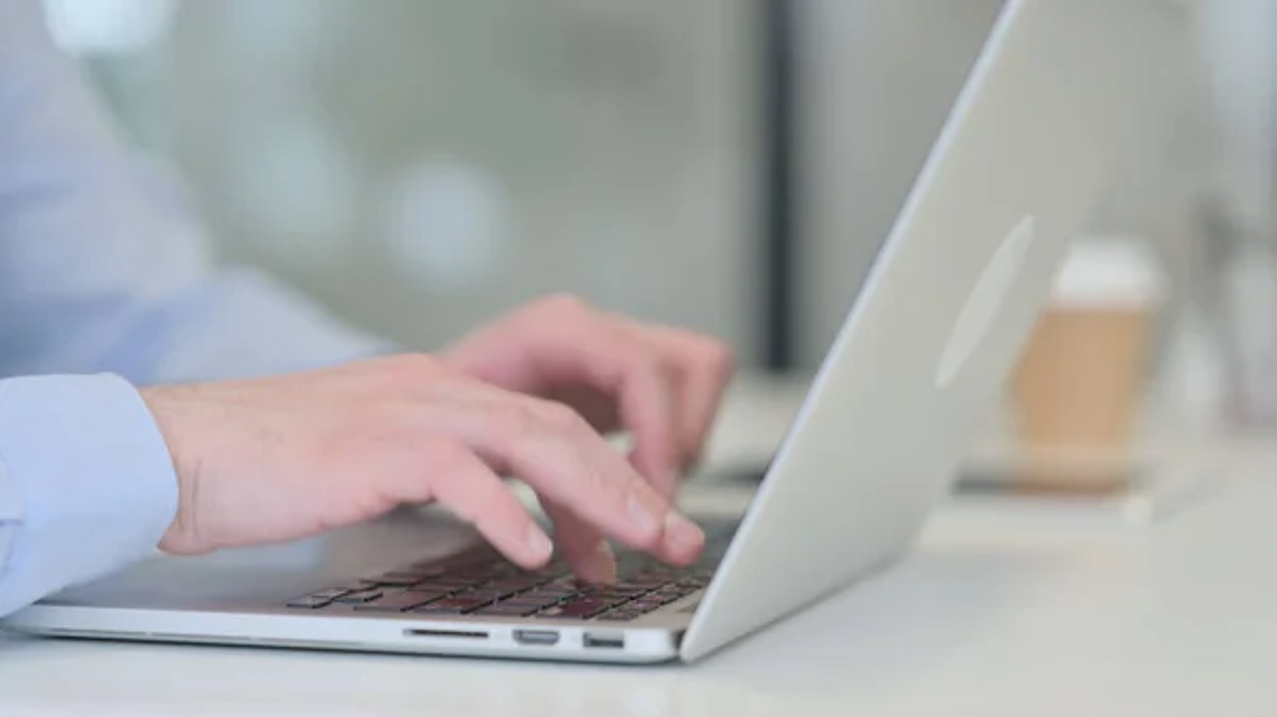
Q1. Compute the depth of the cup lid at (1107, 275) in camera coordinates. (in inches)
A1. 80.6 inches.

